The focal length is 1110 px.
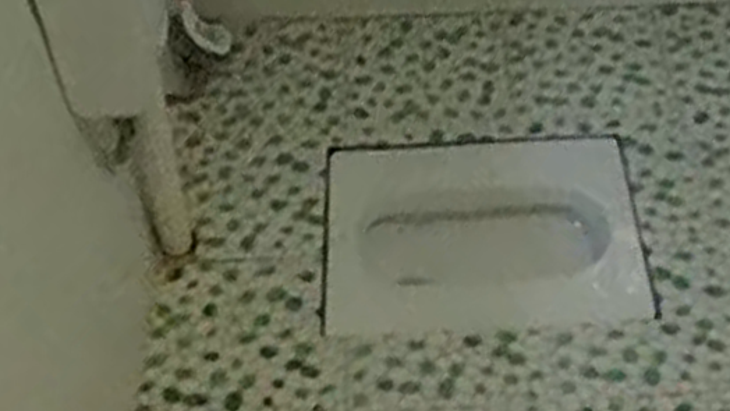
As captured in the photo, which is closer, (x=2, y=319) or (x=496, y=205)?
(x=2, y=319)

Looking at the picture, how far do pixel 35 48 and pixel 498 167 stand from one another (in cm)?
84.9

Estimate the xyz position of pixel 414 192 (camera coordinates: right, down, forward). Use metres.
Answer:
(0.086, -0.021, 1.906)

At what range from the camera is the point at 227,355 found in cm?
166.7

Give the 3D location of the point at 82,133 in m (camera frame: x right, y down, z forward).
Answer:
(-0.366, -0.094, 1.496)

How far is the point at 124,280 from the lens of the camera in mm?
1704

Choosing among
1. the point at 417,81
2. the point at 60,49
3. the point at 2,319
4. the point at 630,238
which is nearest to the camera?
the point at 60,49

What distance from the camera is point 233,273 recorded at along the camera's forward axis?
1.799 meters

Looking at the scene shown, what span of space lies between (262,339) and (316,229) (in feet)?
0.792

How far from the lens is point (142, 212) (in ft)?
5.605

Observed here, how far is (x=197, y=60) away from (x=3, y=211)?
0.642 m

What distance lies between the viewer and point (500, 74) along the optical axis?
2033 millimetres

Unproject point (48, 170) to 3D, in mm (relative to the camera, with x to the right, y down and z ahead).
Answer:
(-419, -46, 1528)

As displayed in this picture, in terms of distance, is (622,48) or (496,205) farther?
(622,48)

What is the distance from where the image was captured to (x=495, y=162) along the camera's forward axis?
6.370 feet

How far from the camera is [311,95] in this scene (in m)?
2.080

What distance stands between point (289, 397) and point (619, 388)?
478 mm

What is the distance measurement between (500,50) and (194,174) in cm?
61.1

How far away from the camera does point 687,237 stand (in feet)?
5.832

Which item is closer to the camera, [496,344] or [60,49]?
[60,49]

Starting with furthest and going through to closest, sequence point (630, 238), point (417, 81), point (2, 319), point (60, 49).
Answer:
1. point (417, 81)
2. point (630, 238)
3. point (2, 319)
4. point (60, 49)

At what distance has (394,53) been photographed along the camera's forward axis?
2.125 meters

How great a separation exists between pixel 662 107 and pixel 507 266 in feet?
1.487
